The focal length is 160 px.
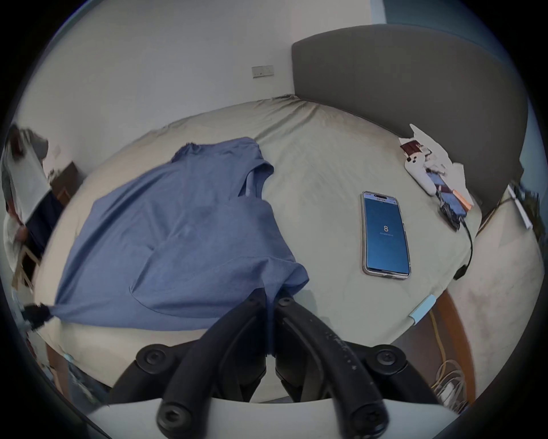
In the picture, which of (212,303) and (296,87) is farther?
(296,87)

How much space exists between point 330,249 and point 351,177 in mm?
184

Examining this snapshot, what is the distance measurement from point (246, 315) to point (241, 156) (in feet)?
1.20

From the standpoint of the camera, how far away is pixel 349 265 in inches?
7.51

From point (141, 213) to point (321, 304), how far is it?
376mm

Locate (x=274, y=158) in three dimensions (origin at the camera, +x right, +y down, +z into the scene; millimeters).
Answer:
(1, -148, 373)

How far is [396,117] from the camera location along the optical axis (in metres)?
0.43

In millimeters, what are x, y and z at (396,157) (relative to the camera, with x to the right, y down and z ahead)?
(358, -183, 363)

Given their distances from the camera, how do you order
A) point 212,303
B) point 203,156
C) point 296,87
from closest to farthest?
1. point 212,303
2. point 203,156
3. point 296,87

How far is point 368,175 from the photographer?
310 millimetres

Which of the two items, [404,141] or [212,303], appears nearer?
[212,303]

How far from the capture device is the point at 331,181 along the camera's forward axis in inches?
11.84

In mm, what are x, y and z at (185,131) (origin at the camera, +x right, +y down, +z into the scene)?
(-470, -471, 699)

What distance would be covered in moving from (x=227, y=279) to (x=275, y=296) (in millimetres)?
52

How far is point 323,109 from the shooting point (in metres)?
0.72

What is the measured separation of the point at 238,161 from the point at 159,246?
248mm

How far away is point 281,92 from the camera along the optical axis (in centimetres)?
109.4

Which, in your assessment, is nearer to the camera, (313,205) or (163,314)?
(163,314)

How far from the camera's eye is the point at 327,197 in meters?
0.27

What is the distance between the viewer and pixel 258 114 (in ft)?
2.32

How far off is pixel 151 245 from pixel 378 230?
0.36 metres

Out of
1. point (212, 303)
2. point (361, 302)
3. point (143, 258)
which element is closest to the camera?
point (212, 303)

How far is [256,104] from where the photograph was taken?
0.95 meters
